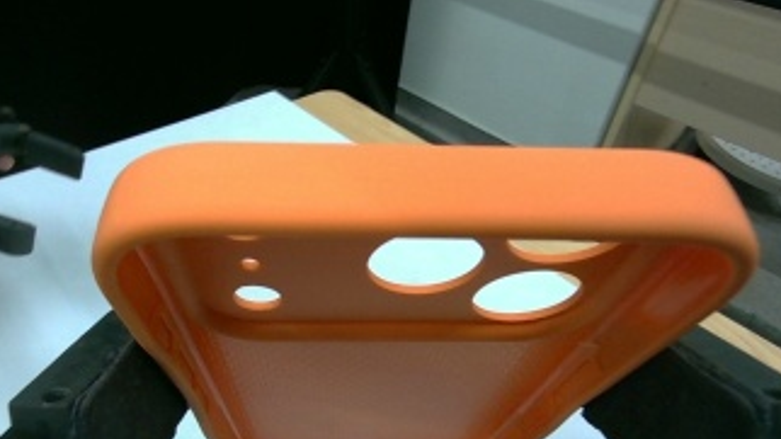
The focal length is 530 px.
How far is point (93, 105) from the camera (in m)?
1.180
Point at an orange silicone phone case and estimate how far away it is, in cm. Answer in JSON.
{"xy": [338, 343], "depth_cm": 8.0}
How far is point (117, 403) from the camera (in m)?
0.071
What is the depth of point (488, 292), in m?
0.441
